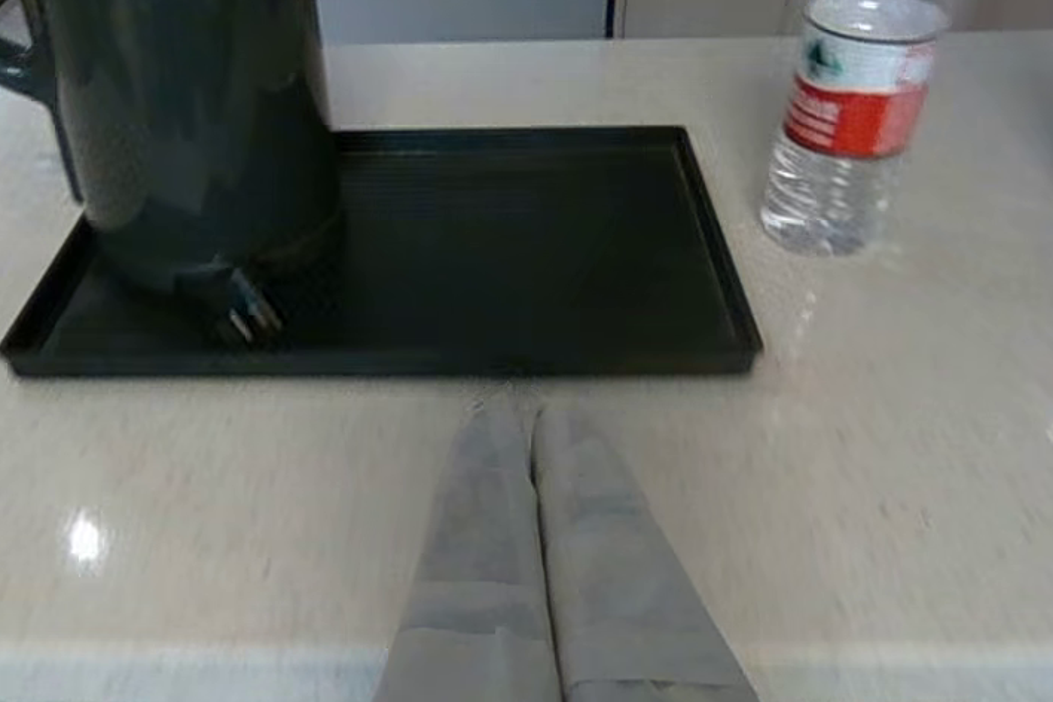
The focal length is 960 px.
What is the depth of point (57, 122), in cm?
48.2
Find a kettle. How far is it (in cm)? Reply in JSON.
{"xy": [168, 66], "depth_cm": 42.7}
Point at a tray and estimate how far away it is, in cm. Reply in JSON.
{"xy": [531, 259], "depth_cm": 51.6}
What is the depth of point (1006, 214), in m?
0.54
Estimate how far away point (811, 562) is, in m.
0.36
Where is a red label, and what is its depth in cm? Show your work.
Location: (842, 122)
Endpoints: (787, 116), (915, 122)
Apparent size = sqrt((915 - 787)**2 + (122 - 116)**2) = 128 px
Actual size ~ 5.9 cm
Distance from the camera = focal length * actual size / apparent size = 960 * 5.9 / 128 = 44.2 cm
